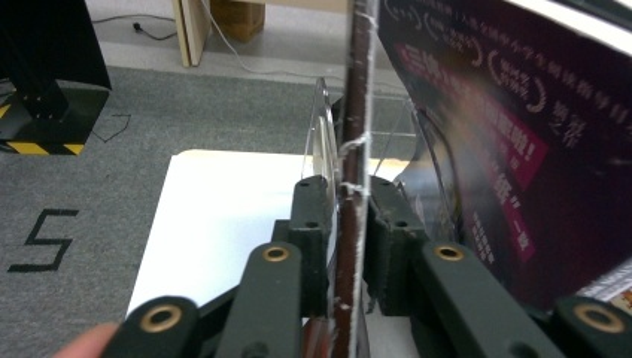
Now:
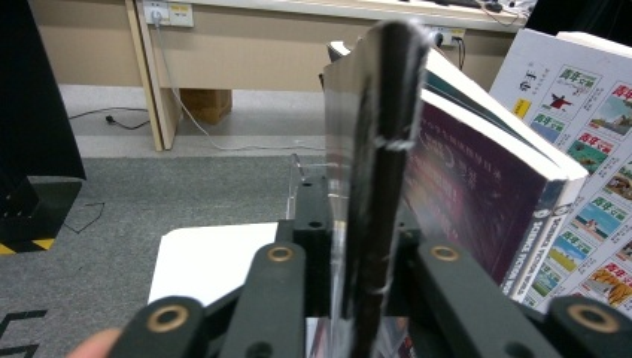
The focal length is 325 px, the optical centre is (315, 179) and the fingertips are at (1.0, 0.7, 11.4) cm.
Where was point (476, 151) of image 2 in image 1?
[599, 88]
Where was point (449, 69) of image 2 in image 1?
out of view
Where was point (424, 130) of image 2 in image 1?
[500, 55]
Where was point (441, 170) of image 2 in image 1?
[515, 115]
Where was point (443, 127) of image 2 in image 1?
[540, 48]
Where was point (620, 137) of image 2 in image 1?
out of view
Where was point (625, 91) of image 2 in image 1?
out of view
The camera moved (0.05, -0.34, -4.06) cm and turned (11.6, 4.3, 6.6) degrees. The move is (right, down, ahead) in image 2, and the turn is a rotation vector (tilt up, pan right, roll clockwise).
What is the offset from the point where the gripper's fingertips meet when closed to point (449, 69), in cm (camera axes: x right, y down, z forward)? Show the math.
Match in image 1: out of view, so can't triangulate
Depth ≈ 16.6 cm
Right of the camera = (x - centre x) · depth / focal length = (449 - 315) · 16.6 / 325 = 6.8 cm
Down from the camera = (y - centre y) · depth / focal length = (69 - 179) · 16.6 / 325 = -5.6 cm
From the fingertips = (right, down, depth) - fingertips = (6.8, -5.6, 16.6) - (1.0, 0.7, 11.4) = (5.8, -6.3, 5.2) cm
Between the fingers? no
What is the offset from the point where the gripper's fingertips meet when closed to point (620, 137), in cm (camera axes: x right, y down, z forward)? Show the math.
Match in image 1: out of view, so can't triangulate
Depth ≈ 22.1 cm
Right of the camera ≈ 21.0 cm
Down from the camera ≈ -2.9 cm
From the fingertips = (right, down, depth) - fingertips = (21.0, -2.9, 22.1) - (1.0, 0.7, 11.4) = (20.0, -3.6, 10.7) cm
Between the fingers? no
